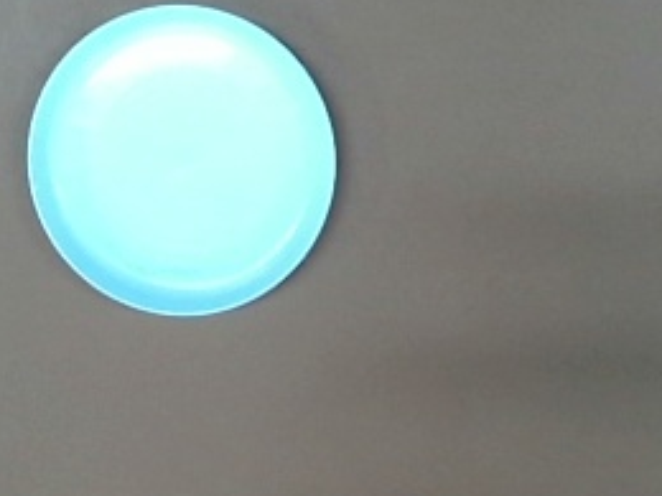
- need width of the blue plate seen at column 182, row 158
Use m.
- ~0.187 m
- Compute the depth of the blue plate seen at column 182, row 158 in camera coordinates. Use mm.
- ~601 mm
